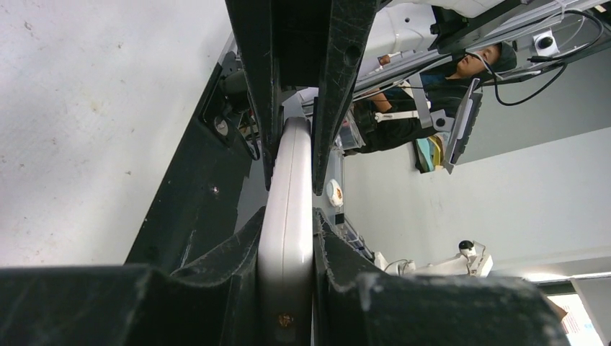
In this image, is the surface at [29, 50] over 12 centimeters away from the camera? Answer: yes
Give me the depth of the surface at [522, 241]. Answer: approx. 224.2 centimeters
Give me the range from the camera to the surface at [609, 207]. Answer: approx. 212.0 centimeters
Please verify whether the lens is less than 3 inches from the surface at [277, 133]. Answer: no
